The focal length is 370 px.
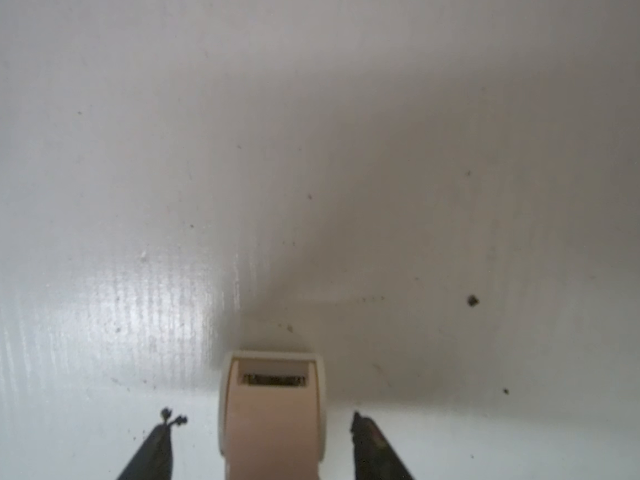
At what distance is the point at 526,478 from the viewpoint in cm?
13.8

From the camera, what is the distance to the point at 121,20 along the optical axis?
0.296 feet

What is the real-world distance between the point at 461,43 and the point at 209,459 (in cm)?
14.3

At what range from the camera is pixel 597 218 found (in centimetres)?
11.9

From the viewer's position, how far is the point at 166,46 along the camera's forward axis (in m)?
0.093

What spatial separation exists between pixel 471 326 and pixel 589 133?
5.8 centimetres

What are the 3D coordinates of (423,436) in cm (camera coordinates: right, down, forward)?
(3.3, 6.1, 13.2)

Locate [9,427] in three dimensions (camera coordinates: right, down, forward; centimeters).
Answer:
(-10.8, 6.1, 11.3)

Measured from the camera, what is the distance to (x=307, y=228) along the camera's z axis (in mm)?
110

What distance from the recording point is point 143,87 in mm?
95

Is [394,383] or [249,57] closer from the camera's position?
[249,57]

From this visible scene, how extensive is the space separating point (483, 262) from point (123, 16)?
4.70 inches

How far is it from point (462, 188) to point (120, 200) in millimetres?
98

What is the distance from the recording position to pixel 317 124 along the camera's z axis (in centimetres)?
10.3

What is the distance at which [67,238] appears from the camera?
10.1 centimetres

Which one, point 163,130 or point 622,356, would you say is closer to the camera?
point 163,130

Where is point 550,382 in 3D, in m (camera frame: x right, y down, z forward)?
(0.070, 0.041, 0.130)

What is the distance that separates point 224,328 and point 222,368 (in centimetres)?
1.1

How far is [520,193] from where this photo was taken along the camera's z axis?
0.376 ft

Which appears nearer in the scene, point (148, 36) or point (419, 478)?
point (148, 36)

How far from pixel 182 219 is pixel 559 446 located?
13.9 centimetres
